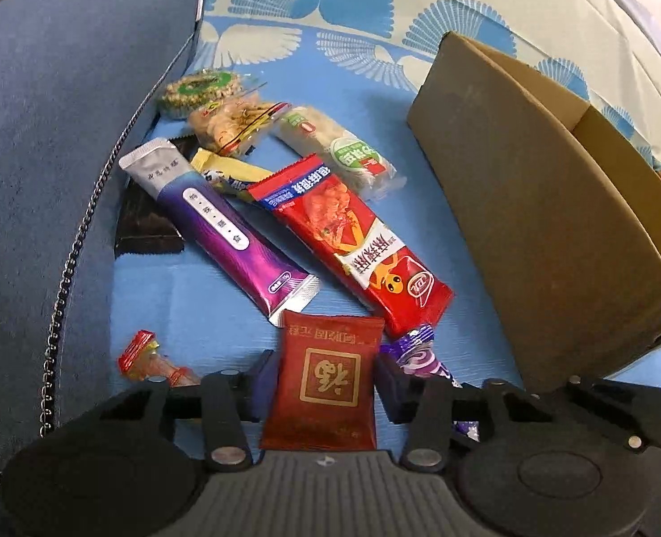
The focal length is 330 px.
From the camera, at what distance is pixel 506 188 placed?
8.38 inches

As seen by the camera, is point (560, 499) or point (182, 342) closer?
point (560, 499)

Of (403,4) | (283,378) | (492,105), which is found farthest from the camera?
(403,4)

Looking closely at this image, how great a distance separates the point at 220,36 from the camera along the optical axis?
0.41 meters

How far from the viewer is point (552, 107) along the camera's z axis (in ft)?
1.12

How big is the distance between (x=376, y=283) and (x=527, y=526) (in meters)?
0.16

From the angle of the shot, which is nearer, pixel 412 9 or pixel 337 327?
pixel 337 327

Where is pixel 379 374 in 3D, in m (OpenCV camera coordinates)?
(0.020, 0.043, 0.130)

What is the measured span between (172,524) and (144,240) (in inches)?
7.11

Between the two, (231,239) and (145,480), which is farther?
(231,239)

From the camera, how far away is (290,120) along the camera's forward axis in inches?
10.18

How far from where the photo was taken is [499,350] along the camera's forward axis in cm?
20.6

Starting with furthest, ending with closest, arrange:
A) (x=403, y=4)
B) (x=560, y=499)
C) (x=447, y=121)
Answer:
(x=403, y=4)
(x=447, y=121)
(x=560, y=499)

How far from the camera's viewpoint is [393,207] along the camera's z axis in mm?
264

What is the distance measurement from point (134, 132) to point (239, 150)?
0.322ft

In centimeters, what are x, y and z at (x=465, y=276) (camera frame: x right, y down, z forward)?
(10.2, 0.6, 23.8)

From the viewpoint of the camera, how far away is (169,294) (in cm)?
17.4

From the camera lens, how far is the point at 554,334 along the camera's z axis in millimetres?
171

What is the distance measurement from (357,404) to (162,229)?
0.493 ft

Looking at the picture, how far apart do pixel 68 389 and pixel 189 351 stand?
0.07 m

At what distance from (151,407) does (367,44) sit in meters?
0.58

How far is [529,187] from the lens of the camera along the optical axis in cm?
19.0

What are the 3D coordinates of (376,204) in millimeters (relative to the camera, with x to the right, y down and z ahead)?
(36, -51, 261)
